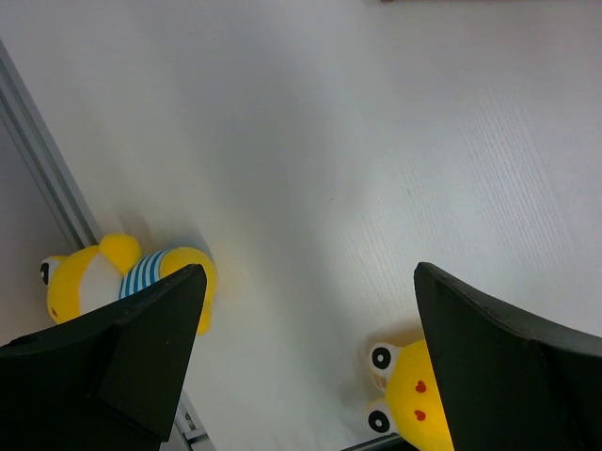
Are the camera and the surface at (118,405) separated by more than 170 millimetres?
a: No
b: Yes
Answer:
a
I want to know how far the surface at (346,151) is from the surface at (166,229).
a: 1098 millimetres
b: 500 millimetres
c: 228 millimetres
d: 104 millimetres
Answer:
c
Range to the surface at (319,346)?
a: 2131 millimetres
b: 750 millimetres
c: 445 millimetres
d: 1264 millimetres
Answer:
c
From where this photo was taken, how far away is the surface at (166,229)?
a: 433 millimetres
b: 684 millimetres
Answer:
a
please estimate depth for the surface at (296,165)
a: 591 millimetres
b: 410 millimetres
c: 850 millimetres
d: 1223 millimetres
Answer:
b
